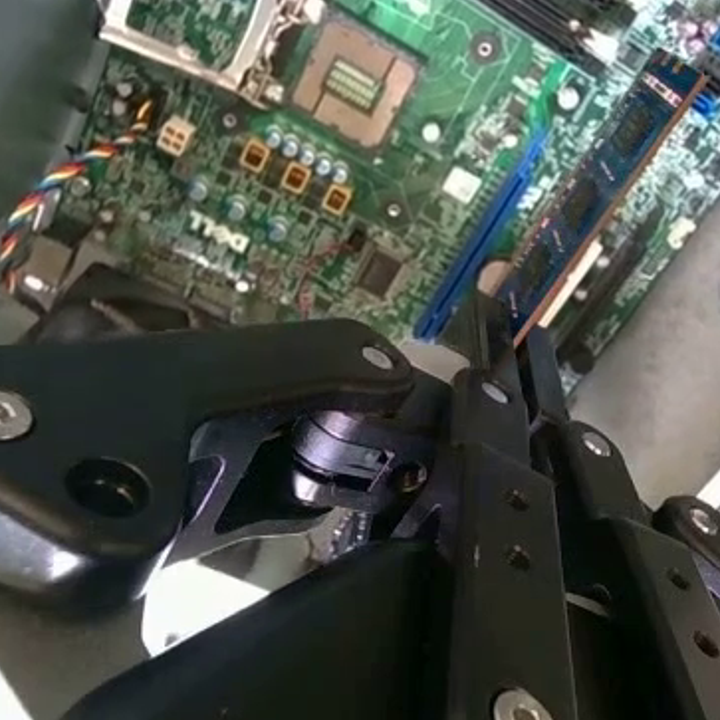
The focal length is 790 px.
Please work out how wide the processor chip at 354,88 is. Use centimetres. Around 4 centimetres
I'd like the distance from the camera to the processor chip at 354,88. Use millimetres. Around 310 millimetres
